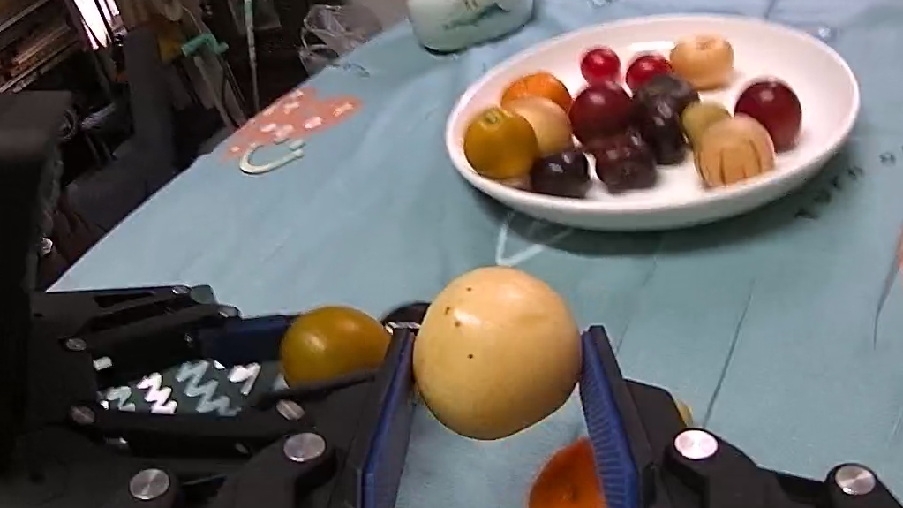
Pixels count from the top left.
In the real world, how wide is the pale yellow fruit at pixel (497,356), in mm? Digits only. 36
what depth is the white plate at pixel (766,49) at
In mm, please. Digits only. 342
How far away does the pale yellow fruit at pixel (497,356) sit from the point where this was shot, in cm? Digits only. 10
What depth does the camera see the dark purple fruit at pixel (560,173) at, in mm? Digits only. 271
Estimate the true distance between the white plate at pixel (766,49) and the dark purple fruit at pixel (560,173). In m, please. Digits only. 0.20
